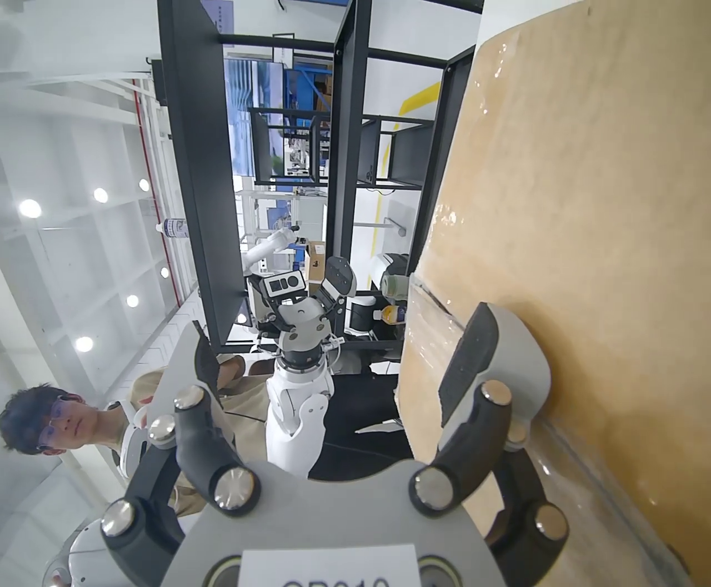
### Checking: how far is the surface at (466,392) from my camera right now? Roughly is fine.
78 millimetres

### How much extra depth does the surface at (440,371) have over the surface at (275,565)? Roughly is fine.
112 millimetres

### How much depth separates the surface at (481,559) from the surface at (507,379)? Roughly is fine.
24 millimetres

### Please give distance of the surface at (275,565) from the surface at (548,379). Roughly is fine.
78 millimetres

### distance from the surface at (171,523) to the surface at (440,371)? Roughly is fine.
138 millimetres

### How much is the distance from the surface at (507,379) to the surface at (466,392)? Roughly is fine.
12 millimetres

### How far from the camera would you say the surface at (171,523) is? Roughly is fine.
66 millimetres

